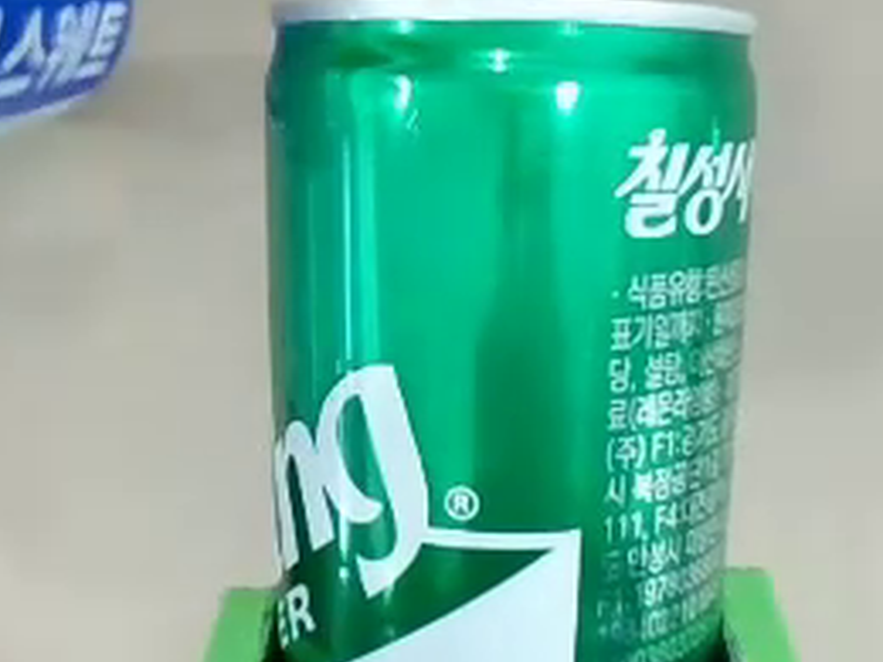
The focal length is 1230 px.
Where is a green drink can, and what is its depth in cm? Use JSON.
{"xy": [507, 171], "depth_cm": 10.6}
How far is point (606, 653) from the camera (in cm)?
11.7
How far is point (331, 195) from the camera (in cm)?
11.1
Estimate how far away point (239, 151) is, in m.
0.249
